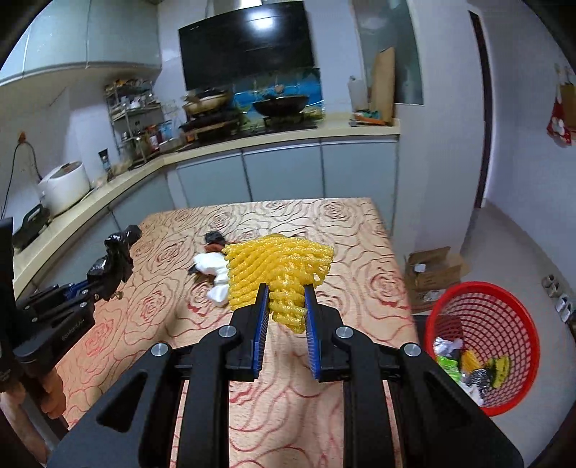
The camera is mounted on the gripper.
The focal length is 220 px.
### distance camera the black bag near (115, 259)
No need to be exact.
17 centimeters

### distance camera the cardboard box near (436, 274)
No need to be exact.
82 centimeters

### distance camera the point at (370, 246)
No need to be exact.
35 centimeters

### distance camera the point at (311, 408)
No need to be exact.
16 centimeters

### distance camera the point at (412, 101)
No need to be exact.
68 centimeters

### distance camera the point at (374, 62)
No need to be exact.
86 centimeters

